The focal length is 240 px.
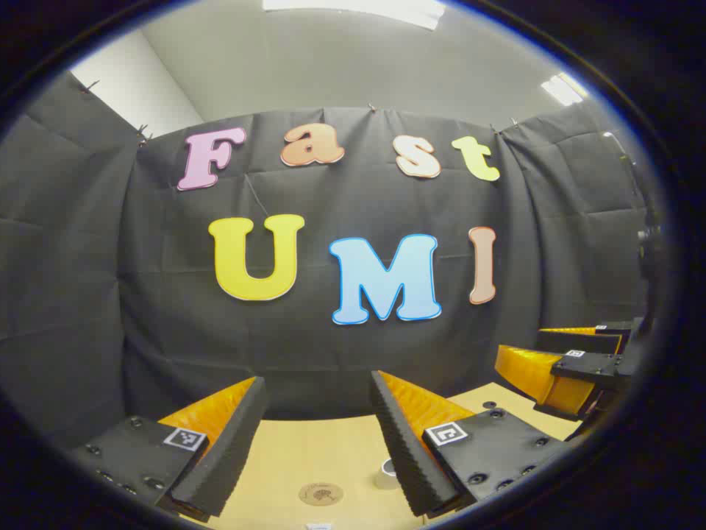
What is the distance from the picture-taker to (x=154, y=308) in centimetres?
53.8

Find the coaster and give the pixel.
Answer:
(321, 494)

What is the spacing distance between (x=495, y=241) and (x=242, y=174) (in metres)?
0.86

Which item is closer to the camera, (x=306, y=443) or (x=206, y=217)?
(x=306, y=443)

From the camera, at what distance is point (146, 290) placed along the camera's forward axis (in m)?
0.54

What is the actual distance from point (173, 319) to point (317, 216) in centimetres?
56.9

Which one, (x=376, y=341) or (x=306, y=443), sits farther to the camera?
(x=376, y=341)

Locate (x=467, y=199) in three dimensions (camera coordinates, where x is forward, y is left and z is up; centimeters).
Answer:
(71.3, -39.9, 24.8)

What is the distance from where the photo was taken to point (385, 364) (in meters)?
0.64

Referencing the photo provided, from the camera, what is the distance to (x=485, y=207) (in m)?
0.73

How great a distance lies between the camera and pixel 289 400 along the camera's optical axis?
1.939 feet

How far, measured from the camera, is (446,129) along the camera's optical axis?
2.395 feet

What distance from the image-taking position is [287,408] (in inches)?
23.14

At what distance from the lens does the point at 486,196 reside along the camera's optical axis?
0.73 meters

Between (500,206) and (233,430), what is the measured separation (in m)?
0.96

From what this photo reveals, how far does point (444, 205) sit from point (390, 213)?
195 millimetres

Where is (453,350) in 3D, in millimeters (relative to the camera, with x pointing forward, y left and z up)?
(682, -342, -311)
